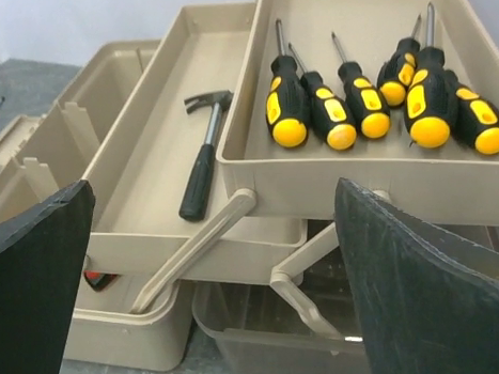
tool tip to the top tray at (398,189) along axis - 0.045 metres.
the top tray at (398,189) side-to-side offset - Right: 0.092 metres.
